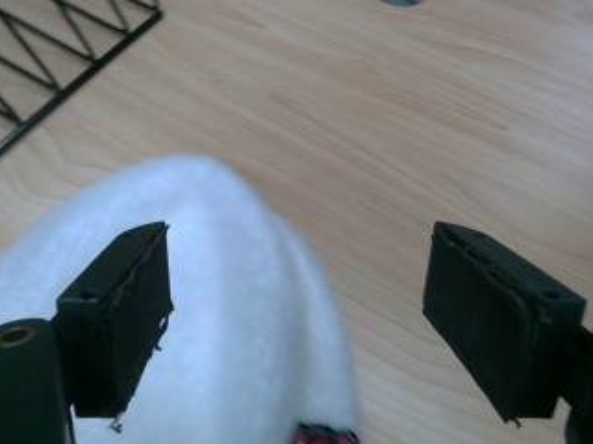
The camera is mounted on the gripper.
<question>Is point 480,106 or the blurred beanie at 223,306 the nearer one?</question>
<answer>the blurred beanie at 223,306</answer>
<question>Measure how far point 297,71 and the blurred beanie at 223,306 are from each other.</question>
<answer>163 millimeters</answer>
<question>From this vantage point, how far off is point 154,126?</question>
<answer>232 millimeters</answer>
<question>In three-dimensional space, how far apart are point 480,106 and point 32,202?</question>
<answer>276 millimeters</answer>
<question>what is distance of point 32,202 to the camera</question>
<answer>200 millimeters</answer>
<question>distance from camera to point 297,71?</question>
<answer>266 millimeters</answer>
<question>Estimate depth: point 540,74.</question>
<answer>294 millimeters</answer>
<question>Can you tell me whether point 592,123 or point 225,417 is closer to the camera?</question>
<answer>point 225,417</answer>
